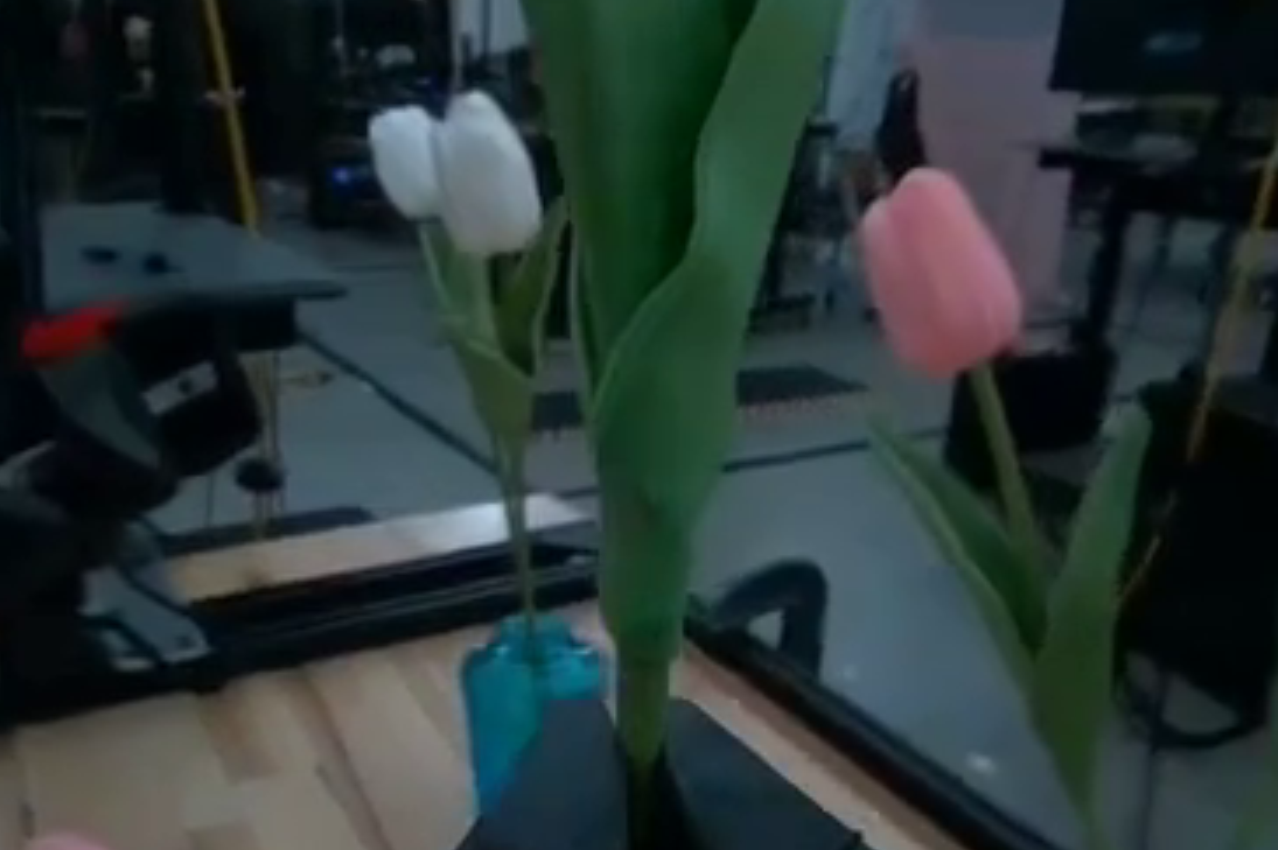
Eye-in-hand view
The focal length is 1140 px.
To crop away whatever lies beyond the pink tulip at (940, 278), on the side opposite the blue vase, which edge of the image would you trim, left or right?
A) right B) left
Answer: A) right
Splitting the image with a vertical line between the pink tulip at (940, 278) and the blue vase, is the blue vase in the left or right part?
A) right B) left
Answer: B) left
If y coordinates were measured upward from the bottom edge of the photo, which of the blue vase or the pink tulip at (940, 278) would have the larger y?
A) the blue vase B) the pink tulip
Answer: B) the pink tulip
